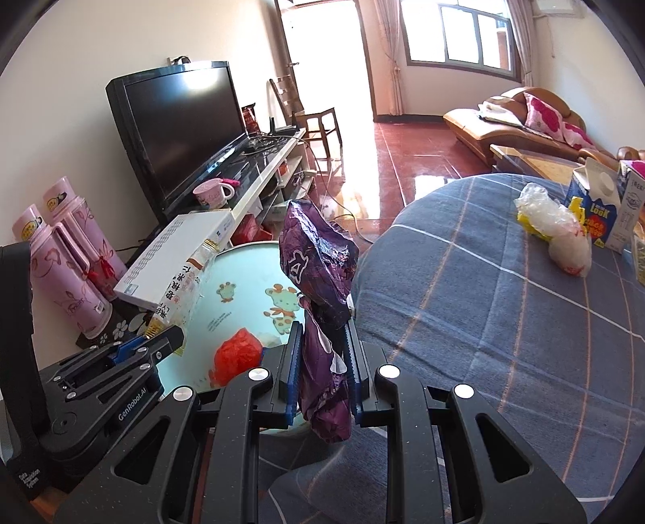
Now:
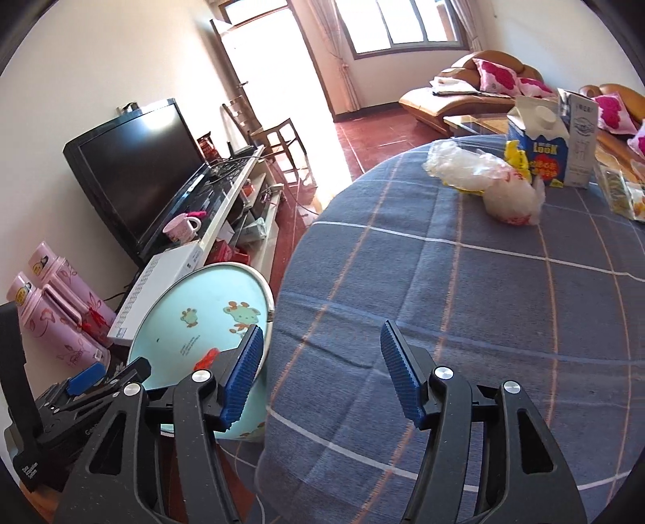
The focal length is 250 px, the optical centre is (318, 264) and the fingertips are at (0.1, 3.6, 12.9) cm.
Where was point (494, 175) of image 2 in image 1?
[569, 227]
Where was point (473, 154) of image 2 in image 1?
[554, 203]
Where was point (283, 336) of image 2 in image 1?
[373, 339]
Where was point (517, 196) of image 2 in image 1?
[578, 249]
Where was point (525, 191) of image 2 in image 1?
[584, 247]
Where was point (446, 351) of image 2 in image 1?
[517, 373]
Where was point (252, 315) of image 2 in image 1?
[295, 302]
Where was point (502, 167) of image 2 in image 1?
[573, 221]
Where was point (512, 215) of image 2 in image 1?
[570, 265]
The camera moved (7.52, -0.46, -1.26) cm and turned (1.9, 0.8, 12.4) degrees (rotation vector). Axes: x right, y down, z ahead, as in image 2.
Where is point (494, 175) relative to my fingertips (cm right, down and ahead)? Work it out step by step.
Match in image 1: (569, 227)
Lens distortion: too large to triangulate
Depth by eye ≈ 16.4 cm
Right of the camera ≈ 15.1 cm
Down from the camera ≈ -7.7 cm
Offset = (right, down, depth) − fingertips = (15.1, -7.7, 16.4) − (0.1, 3.6, 12.9) = (15.0, -11.3, 3.5) cm
Is that point where the fingertips would close? no
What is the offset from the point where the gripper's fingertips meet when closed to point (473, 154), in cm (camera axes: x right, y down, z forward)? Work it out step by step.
Match in image 1: (554, 203)
Lens distortion: too large to triangulate
Depth by eye ≈ 17.6 cm
Right of the camera ≈ 13.9 cm
Down from the camera ≈ -9.9 cm
Offset = (right, down, depth) − fingertips = (13.9, -9.9, 17.6) − (0.1, 3.6, 12.9) = (13.8, -13.5, 4.7) cm
Is that point where the fingertips would close? no
